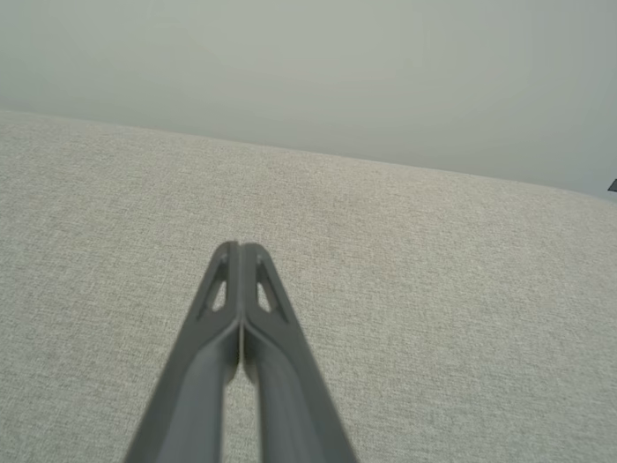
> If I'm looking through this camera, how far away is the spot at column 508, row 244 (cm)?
Somewhere near 38.2 cm.
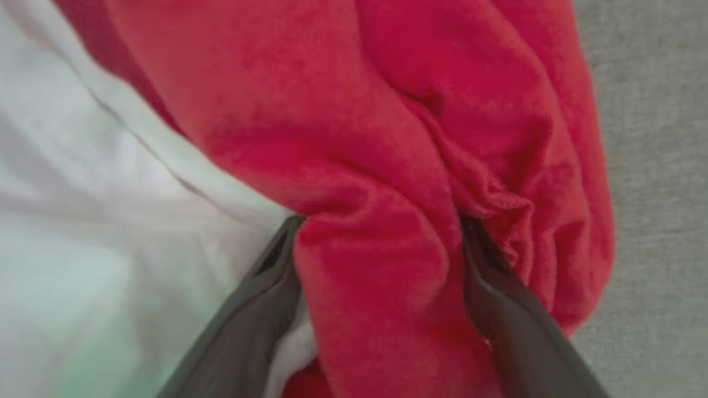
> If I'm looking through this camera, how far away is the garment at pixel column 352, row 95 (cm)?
Somewhere near 8.0 cm.
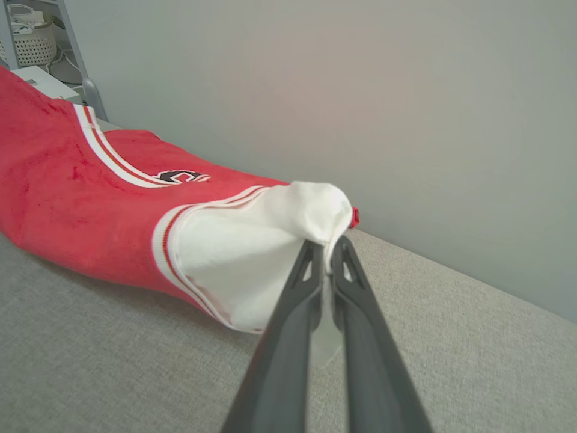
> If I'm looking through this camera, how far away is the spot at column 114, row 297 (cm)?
Somewhere near 23.2 cm.
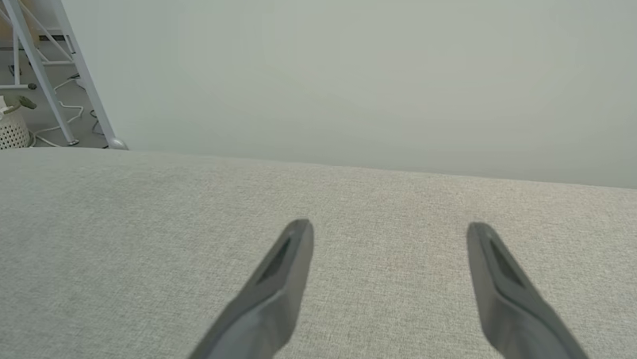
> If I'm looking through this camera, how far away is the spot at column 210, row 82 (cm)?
Somewhere near 73.9 cm.
